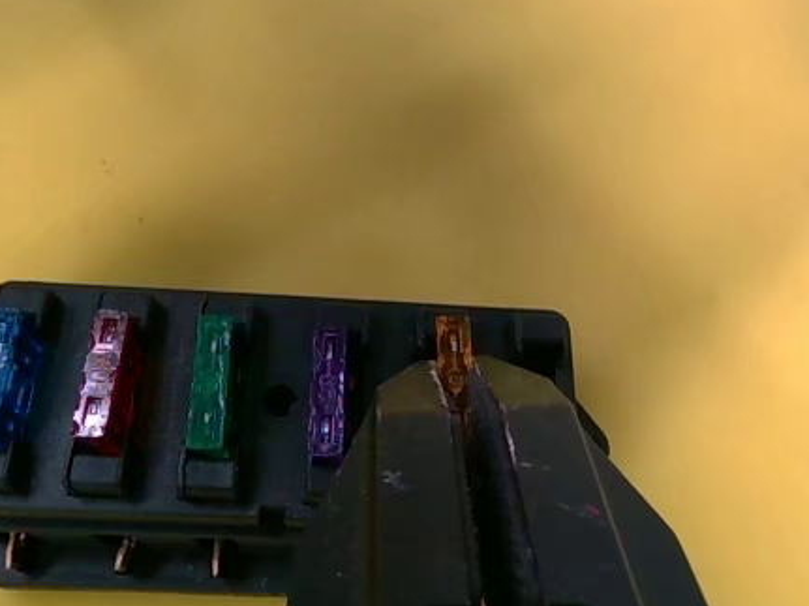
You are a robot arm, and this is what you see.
**If this image were projected onto a thin translucent screen, which side of the red fuse seen at <102, 417> would the orange-yellow fuse seen at <453, 331> seem to be on, right or left, to someone standing behind the screen?**
left

**After a horizontal flip of the image, would the purple fuse seen at <327, 389> sit on the left side of the orange-yellow fuse seen at <453, 331>?**
no

**From the camera's viewpoint, would 'go right of the purple fuse seen at <327, 389>' be a good hint for finding the red fuse seen at <102, 417>?**
no

